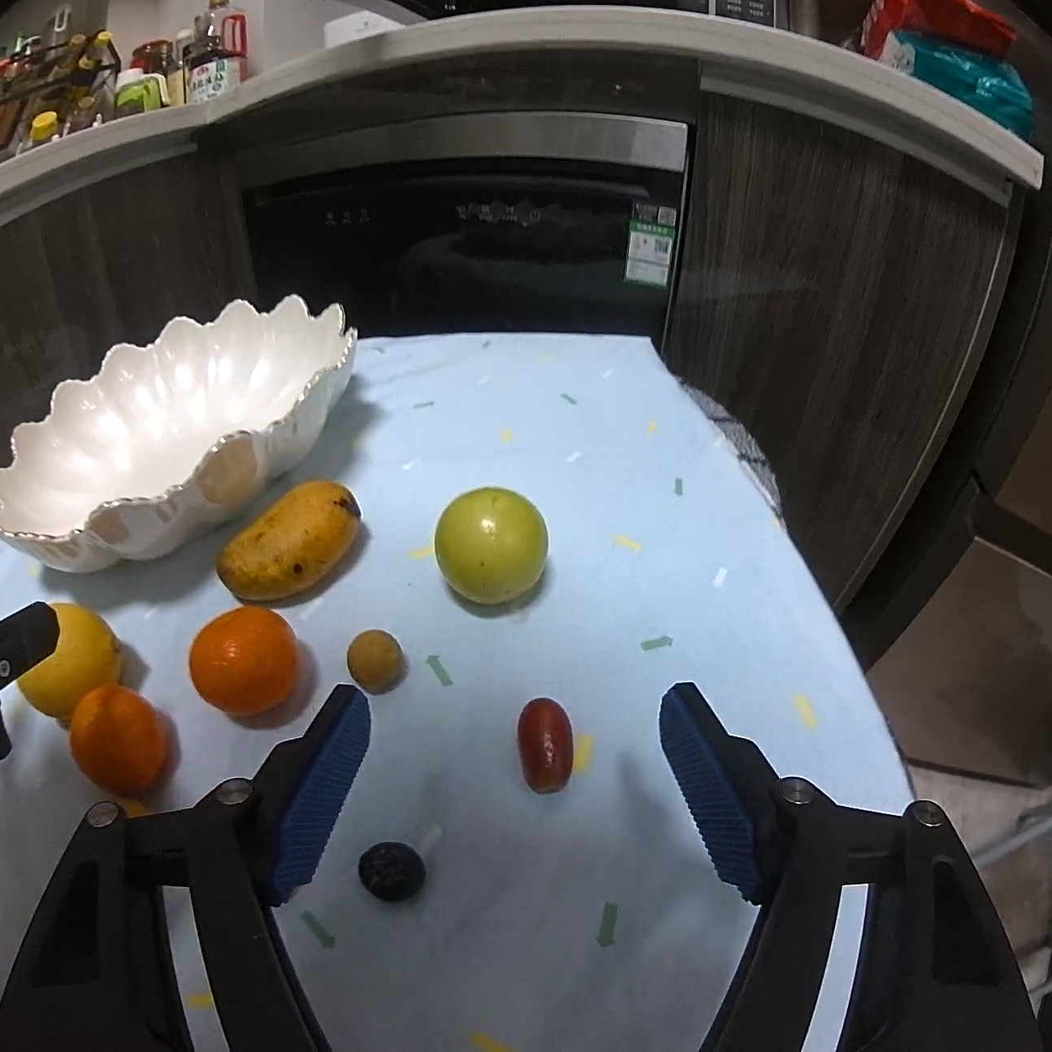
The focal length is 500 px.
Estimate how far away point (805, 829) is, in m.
0.06
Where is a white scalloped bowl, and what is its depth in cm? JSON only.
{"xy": [144, 454], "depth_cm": 30.2}
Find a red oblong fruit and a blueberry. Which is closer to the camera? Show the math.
Red oblong fruit: pixel (545, 735), depth ≈ 16.0 cm
Blueberry: pixel (392, 871), depth ≈ 13.0 cm
Depths: 13.0 < 16.0
Closer: blueberry
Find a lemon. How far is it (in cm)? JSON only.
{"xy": [99, 648], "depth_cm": 15.9}
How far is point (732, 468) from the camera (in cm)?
27.7
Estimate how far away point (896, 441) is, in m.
0.40
